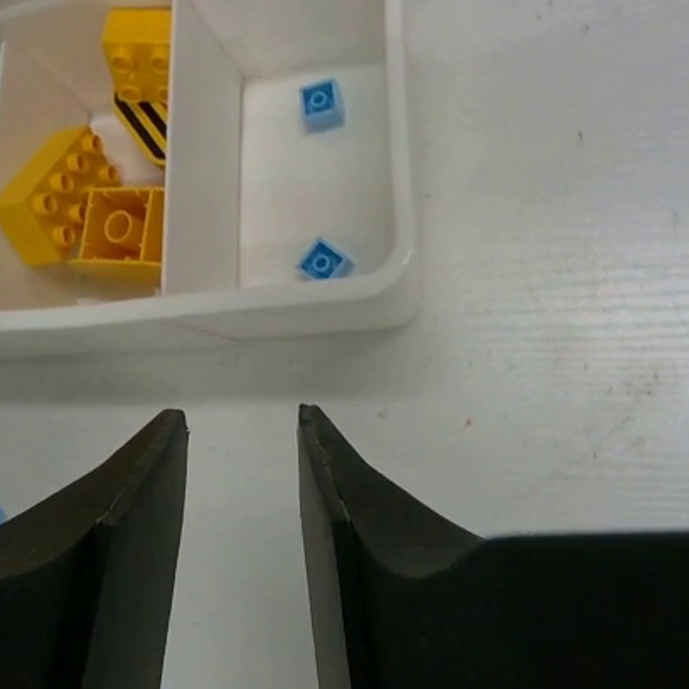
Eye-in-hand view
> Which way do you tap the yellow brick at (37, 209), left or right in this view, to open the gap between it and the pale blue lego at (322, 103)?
Left
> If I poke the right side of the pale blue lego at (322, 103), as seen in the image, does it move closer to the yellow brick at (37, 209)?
Yes
